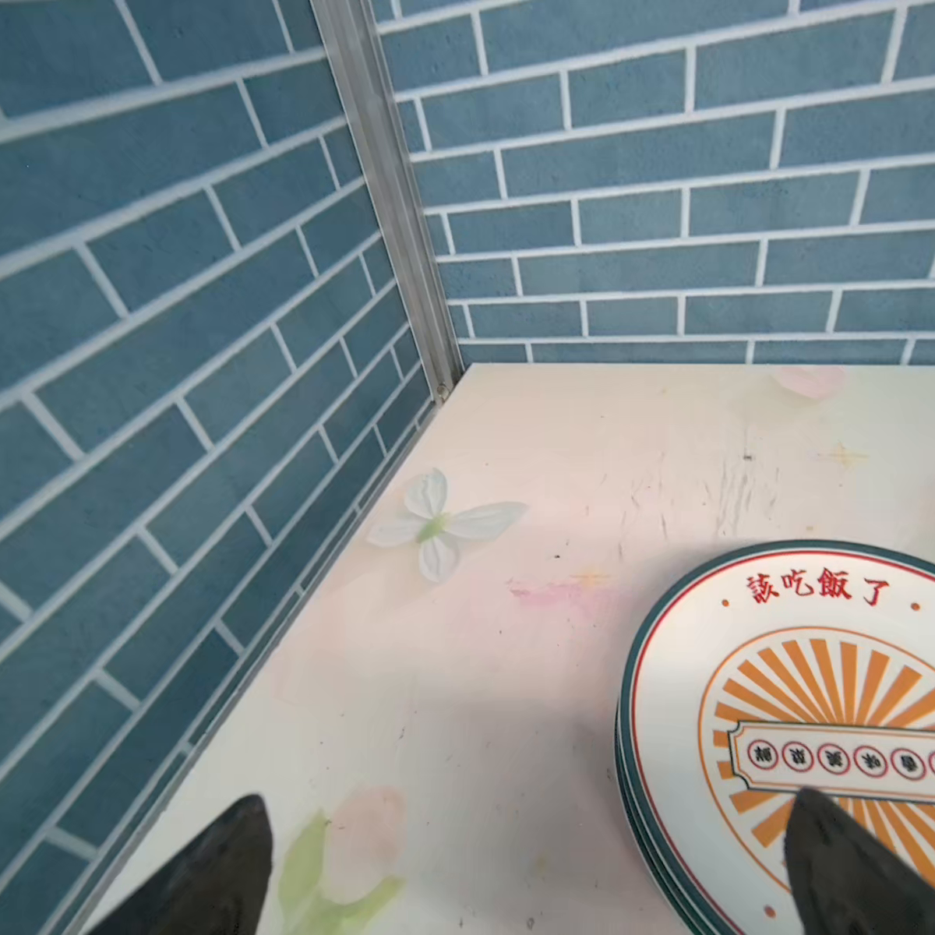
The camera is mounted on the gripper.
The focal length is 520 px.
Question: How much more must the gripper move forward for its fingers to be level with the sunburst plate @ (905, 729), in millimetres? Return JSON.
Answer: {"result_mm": 87}

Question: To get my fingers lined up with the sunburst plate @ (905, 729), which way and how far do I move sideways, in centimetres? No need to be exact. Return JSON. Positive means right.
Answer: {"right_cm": 15}

